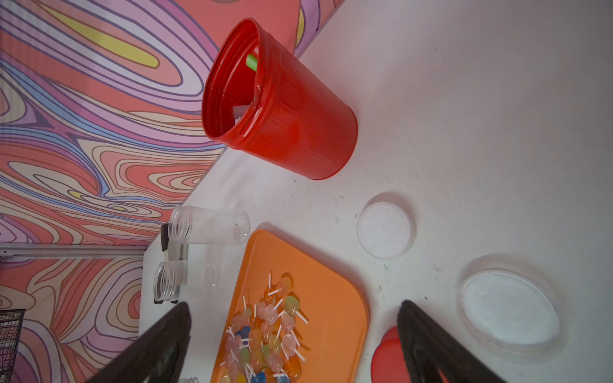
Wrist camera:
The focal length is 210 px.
> If a claw at its widest opening fit the white lid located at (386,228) with no room to spare, could it pick up the red cup?
No.
> Which of the white lid or the red cup sits with a smaller gap to the image's lower border?
The white lid.
